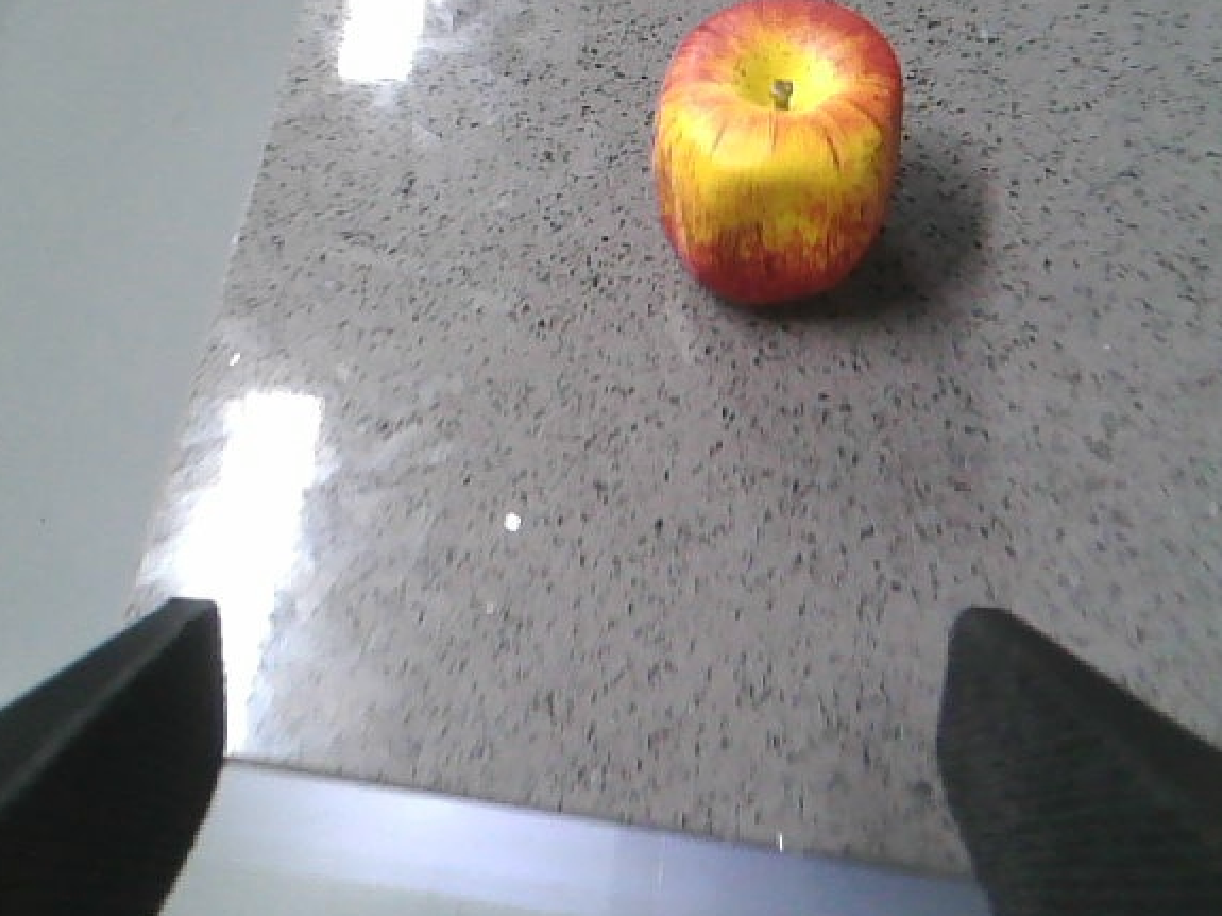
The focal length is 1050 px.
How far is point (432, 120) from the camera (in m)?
0.355
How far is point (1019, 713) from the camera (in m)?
0.097
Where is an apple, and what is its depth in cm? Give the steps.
Pixel: (783, 90)
Edges: (655, 142), (895, 157)
Span in pixels = √((895 − 655)² + (157 − 142)²) = 240 px
Real span ≈ 6.1 cm
Distance = focal length × real span / span in pixels = 1050 × 6.1 / 240 = 26.7 cm
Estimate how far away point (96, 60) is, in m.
1.525
